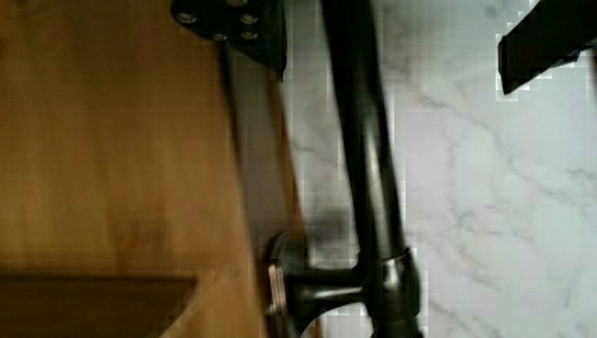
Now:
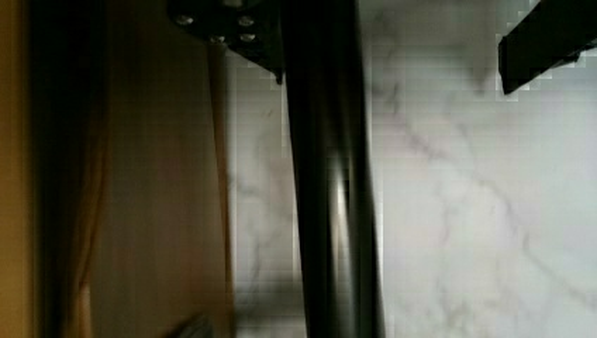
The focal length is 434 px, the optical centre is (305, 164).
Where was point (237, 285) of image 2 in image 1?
[304, 217]
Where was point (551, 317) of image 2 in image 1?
[533, 213]
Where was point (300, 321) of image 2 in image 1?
[352, 237]
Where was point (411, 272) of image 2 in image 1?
[429, 192]
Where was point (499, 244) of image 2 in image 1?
[491, 165]
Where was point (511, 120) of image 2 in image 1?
[493, 73]
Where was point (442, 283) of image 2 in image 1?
[452, 198]
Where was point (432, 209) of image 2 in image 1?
[440, 145]
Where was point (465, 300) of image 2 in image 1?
[470, 208]
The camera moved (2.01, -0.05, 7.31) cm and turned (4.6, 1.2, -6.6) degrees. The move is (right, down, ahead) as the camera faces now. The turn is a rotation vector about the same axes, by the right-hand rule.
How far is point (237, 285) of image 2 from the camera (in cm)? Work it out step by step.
Same point in image 1: (304, 217)
Lens distortion: small
With the camera's turn undone = (304, 217) rotated by (-4.6, -1.2, 6.6) degrees = (287, 252)
Shift in x = 287 - 237 = 50 px
Pixels from centre = 287 - 305 = -18 px
Depth = (focal length * move right - pixels from centre * move ahead) / shift = (434 * 2.01 - (-18) * 7.31) / 50 = (872.34 - (-131.58)) / 50 = 1003.92 / 50 = 20.1 cm
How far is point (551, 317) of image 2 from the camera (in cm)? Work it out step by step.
Same point in image 1: (533, 213)
Lens distortion: small
With the camera's turn undone = (533, 213) rotated by (-4.6, -1.2, 6.6) degrees = (516, 274)
Shift in y = 274 - 317 = -43 px
Pixels from centre = 274 - 164 = 110 px
Depth = (focal length * move down - pixels from centre * move ahead) / shift = (434 * (-0.05) - 110 * 7.31) / (-43) = (-21.7 - 804.1) / (-43) = -825.8 / (-43) = 19.2 cm
